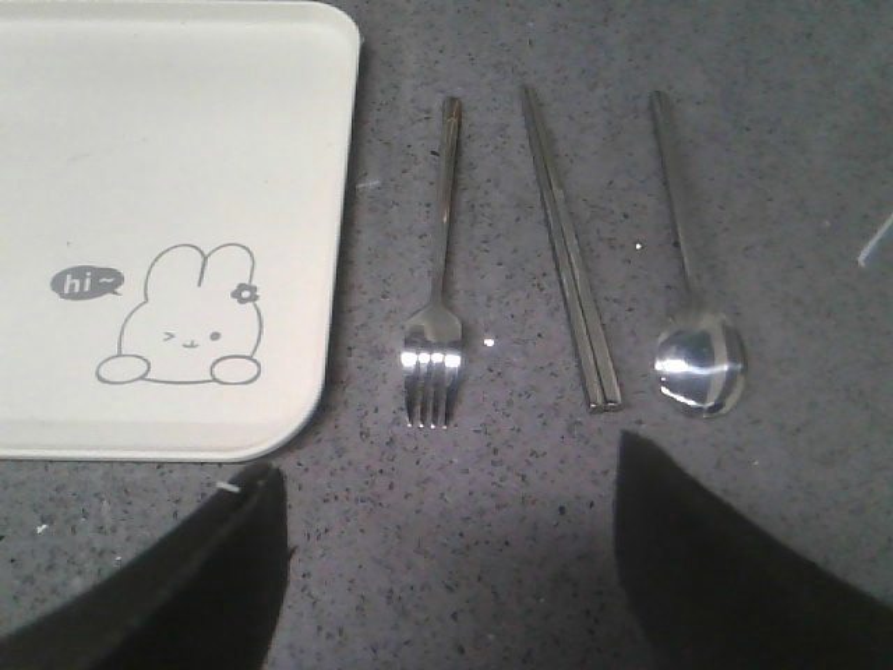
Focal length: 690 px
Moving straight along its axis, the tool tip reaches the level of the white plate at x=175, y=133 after 27 cm.
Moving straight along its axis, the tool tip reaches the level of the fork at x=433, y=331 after 18 cm.
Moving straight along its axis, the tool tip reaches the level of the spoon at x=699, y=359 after 17 cm.
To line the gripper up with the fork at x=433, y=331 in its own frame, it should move 1 cm left and 4 cm down.
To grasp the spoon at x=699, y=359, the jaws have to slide right.
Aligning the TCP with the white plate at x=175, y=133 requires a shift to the left.
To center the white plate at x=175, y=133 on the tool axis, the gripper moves 14 cm left and 4 cm up.
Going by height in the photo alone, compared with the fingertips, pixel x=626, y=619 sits lower.
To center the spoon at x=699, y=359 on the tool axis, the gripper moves 10 cm right and 5 cm down.
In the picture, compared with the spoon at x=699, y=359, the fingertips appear lower.
